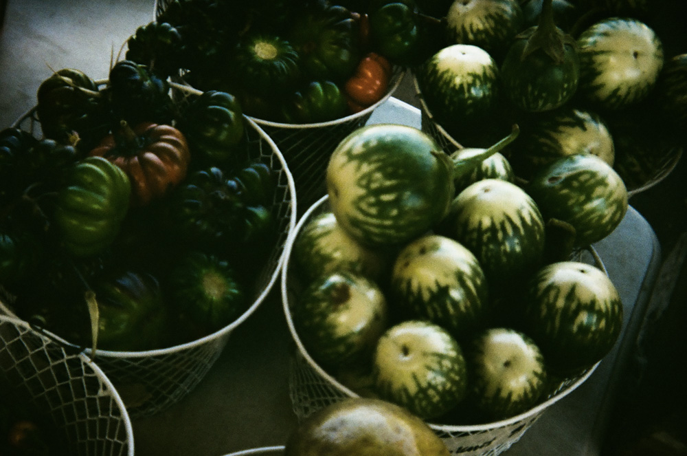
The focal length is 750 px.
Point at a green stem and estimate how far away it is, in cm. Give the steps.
Pixel: (479, 154)
Edges: (453, 168), (519, 131)
Span in the image = sqrt((519 - 453)^2 + (168 - 131)^2) = 76 px
Real span: about 5.3 cm
Depth = focal length * real span / span in the image = 750 * 5.3 / 76 = 52.3 cm
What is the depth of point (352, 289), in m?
0.49
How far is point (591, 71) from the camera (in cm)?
64.1
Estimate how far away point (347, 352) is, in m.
0.49
